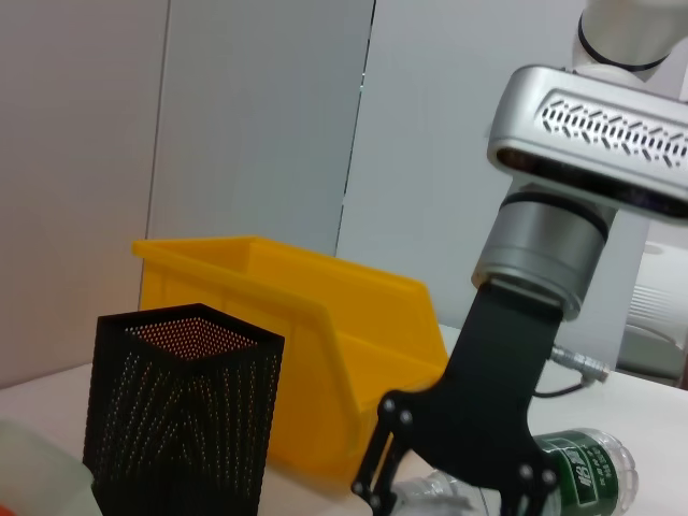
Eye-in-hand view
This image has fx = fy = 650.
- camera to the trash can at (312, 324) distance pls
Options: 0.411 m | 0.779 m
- 0.411 m
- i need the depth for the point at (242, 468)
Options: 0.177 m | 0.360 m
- 0.360 m
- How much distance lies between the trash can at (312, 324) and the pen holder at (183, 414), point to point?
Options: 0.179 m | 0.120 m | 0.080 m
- 0.120 m
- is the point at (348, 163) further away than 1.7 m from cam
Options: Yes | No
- No
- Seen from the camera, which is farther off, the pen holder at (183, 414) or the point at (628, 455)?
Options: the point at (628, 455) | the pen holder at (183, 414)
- the point at (628, 455)
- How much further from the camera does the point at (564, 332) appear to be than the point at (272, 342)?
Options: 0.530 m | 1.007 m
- 0.530 m
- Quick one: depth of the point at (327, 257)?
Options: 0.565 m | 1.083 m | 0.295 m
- 0.565 m
